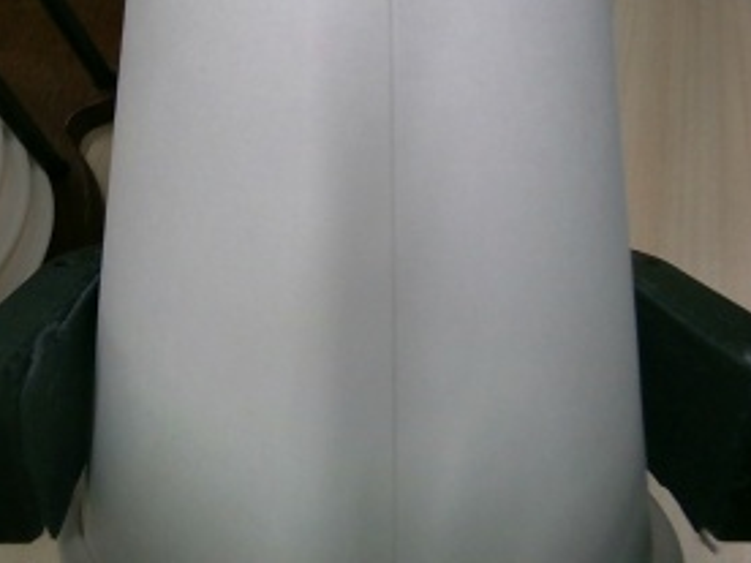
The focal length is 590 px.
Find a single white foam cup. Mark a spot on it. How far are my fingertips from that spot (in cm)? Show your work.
Where the fingertips would meet: at (345, 270), depth ≈ 11.2 cm
Single white foam cup: at (368, 237), depth ≈ 5.8 cm
Ahead = object depth − fingertip depth = 5.8 − 11.2 = -5.4 cm
Right of the fingertips ≈ -0.3 cm
Down from the fingertips ≈ -0.6 cm
Straight-line distance = √(ahead² + right² + down²) = √((-5.4)² + (-0.3)² + (-0.6)²) = 5.4 cm
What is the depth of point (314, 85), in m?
0.059
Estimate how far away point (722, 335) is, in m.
0.063
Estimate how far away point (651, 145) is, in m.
0.172
